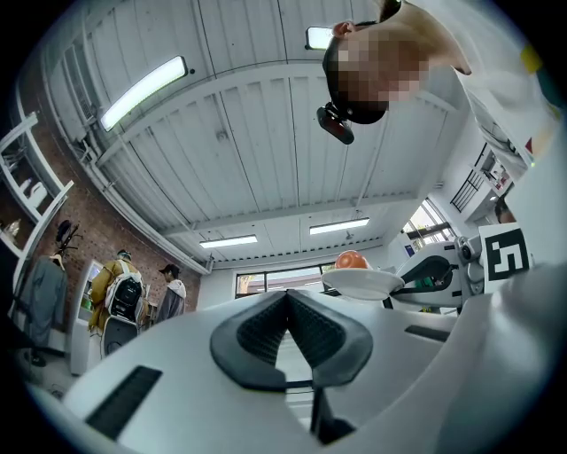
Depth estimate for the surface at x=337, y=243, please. about 3548 millimetres
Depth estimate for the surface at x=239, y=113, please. about 1151 millimetres
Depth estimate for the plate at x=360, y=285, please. about 143 millimetres
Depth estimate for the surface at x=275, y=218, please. about 2220 millimetres
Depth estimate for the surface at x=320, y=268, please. about 3710 millimetres
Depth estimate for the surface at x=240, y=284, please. about 3634 millimetres
